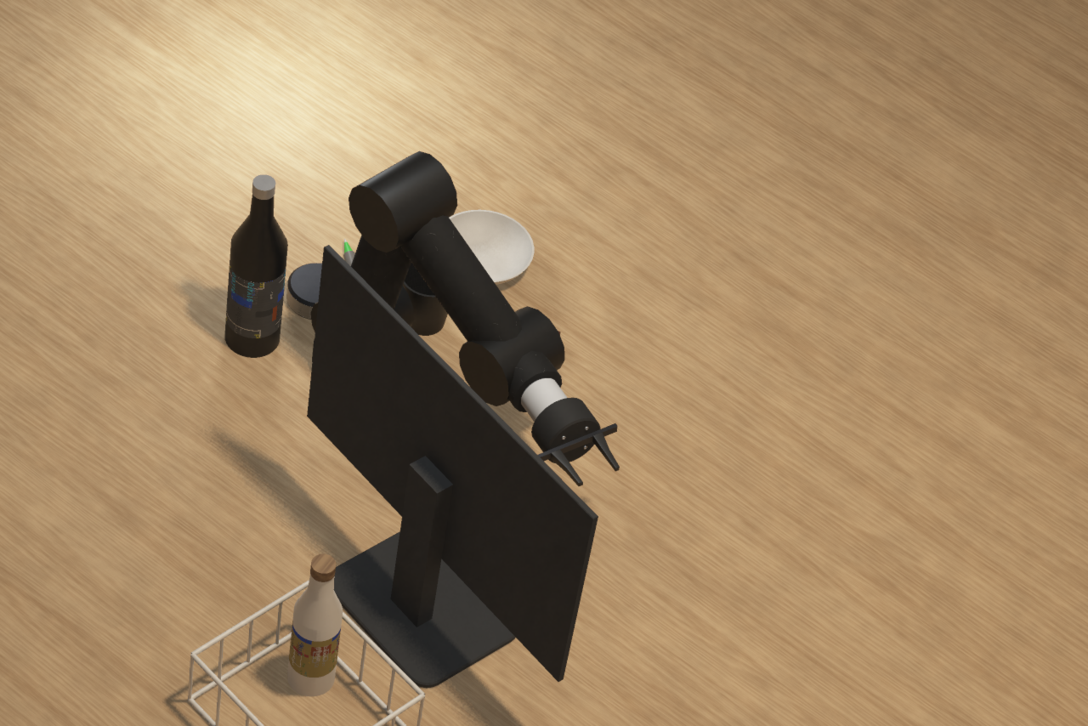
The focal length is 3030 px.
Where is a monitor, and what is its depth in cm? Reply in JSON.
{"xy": [451, 493], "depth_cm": 370.1}
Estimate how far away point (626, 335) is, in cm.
427.6
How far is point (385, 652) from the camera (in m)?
3.849
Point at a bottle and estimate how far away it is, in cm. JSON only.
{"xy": [257, 277], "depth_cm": 404.3}
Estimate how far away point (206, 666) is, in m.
3.687
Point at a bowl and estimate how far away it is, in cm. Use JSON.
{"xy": [495, 242], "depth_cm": 435.9}
